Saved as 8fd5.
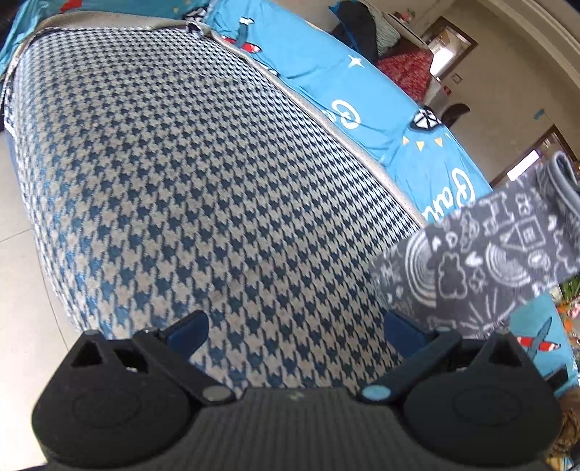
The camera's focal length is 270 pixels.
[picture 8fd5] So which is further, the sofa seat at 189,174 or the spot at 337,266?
the spot at 337,266
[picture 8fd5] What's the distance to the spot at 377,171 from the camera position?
51.4 cm
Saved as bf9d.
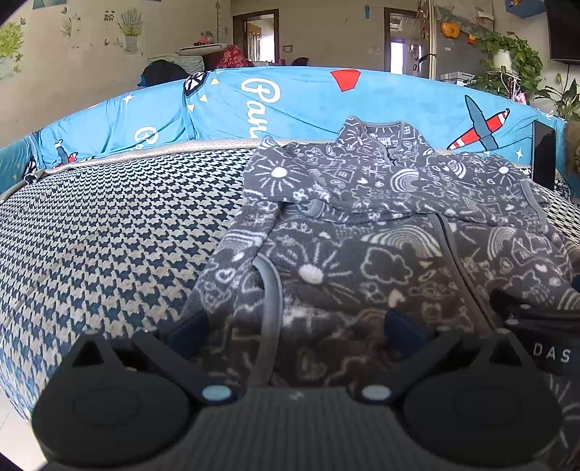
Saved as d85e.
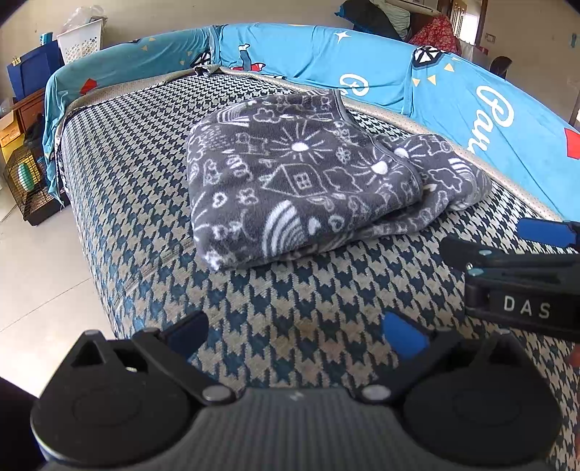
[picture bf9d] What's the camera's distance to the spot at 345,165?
33.0 cm
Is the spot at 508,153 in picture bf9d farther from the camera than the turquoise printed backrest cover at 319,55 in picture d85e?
no
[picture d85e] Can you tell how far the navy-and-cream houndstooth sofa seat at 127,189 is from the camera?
28.4 cm
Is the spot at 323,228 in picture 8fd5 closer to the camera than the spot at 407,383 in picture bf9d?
no
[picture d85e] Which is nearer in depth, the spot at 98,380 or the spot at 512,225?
the spot at 98,380
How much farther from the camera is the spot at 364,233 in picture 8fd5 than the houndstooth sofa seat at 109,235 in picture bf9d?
13.3 cm
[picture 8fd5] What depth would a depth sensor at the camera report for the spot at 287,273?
28.0 cm
